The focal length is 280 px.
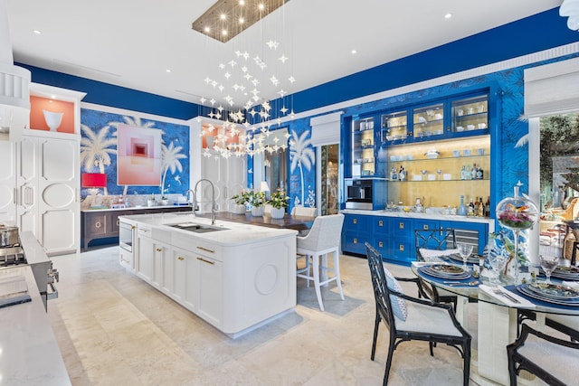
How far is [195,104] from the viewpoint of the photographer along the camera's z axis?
25.0ft

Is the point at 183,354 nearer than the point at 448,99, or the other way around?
the point at 183,354

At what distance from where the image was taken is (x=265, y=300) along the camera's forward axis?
260 centimetres

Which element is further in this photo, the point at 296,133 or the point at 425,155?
the point at 296,133

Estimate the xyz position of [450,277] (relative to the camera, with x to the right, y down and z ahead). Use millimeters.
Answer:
(1053, 552, 1846)

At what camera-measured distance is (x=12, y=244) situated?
7.12 ft

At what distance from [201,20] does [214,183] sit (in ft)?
14.2

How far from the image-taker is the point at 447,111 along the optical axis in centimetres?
439

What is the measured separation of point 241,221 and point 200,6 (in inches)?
108

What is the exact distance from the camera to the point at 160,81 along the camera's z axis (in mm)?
6055

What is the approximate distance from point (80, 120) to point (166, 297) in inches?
180

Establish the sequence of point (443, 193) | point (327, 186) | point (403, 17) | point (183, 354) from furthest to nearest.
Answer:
point (327, 186)
point (443, 193)
point (403, 17)
point (183, 354)

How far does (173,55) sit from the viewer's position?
485 centimetres

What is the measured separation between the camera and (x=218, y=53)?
188 inches

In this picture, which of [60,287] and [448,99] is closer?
[60,287]

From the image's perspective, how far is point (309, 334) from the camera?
8.27 feet

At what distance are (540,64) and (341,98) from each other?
3095 millimetres

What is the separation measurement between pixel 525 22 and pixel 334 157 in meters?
3.59

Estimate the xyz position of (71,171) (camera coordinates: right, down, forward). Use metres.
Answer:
(-4.10, -0.41, 5.29)

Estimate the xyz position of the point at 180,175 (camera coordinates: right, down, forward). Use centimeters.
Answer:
(-283, -45, 730)

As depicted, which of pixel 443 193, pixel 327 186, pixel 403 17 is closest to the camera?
pixel 403 17

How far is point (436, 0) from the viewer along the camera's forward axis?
340 cm

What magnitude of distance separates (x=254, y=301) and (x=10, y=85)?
2.12 meters
